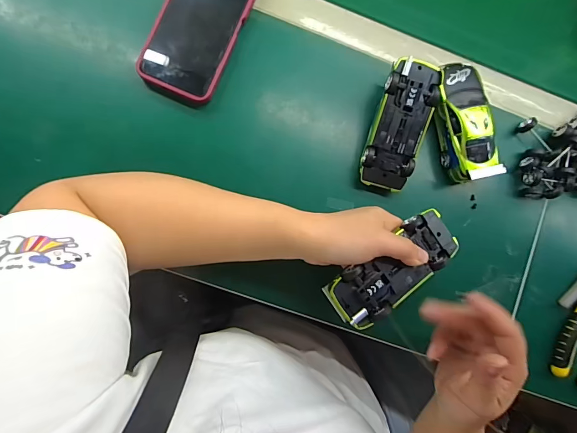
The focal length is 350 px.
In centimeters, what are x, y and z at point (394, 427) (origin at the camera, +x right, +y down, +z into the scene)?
(15.6, 31.1, 52.1)

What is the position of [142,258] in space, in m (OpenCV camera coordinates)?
(-0.125, 0.036, 0.303)

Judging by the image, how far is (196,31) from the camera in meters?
0.37

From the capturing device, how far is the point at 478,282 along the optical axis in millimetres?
401

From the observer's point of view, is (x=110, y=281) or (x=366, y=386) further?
(x=366, y=386)

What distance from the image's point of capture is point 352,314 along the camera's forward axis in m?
0.32

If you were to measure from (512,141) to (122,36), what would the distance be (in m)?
0.46

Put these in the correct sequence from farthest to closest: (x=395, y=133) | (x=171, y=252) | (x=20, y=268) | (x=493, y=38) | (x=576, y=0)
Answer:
(x=493, y=38) → (x=576, y=0) → (x=395, y=133) → (x=171, y=252) → (x=20, y=268)

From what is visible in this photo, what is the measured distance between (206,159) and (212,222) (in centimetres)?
9.9

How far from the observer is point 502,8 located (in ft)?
1.63

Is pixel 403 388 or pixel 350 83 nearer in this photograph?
pixel 350 83

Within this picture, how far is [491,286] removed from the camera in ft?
1.31

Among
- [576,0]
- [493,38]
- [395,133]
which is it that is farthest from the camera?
[493,38]

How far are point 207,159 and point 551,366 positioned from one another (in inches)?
17.43

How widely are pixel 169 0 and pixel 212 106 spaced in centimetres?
11.5

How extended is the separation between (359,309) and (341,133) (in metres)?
0.19

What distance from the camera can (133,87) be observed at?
37.3 centimetres

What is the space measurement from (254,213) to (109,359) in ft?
0.53

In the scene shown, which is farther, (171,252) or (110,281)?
(171,252)

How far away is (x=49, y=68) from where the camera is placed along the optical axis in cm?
36.6

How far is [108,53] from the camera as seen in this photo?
371 millimetres

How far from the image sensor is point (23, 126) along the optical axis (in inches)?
14.24

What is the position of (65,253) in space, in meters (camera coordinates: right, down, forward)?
(-0.145, 0.024, 0.230)
